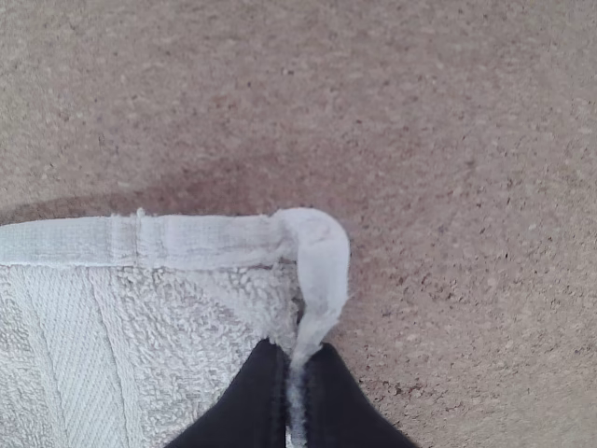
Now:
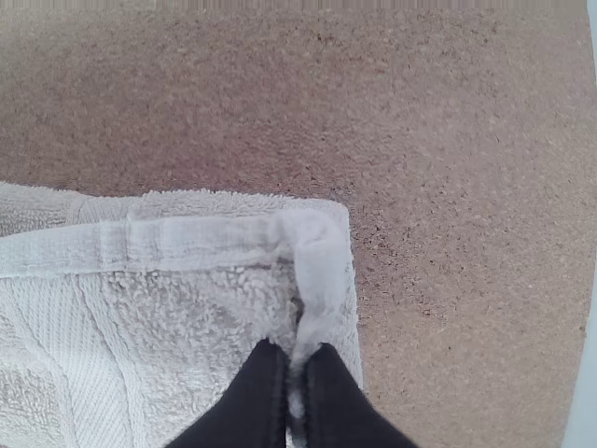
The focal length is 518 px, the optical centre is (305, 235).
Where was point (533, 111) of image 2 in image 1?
out of view
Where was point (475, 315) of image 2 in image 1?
out of view
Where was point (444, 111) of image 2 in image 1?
[563, 425]
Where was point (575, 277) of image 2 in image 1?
out of view
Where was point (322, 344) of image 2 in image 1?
on the gripper
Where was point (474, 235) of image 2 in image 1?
out of view
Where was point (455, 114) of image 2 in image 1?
[575, 423]
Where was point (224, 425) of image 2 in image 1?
on the gripper
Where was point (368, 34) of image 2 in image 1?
[476, 356]
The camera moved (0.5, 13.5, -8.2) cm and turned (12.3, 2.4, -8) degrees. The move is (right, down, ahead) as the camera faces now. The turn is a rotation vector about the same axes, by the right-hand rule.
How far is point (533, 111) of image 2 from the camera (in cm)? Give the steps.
Same point in image 1: out of view, so can't triangulate
Depth ≈ 19.0 cm
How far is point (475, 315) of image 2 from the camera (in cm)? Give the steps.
Same point in image 1: out of view, so can't triangulate
Depth ≈ 18.6 cm
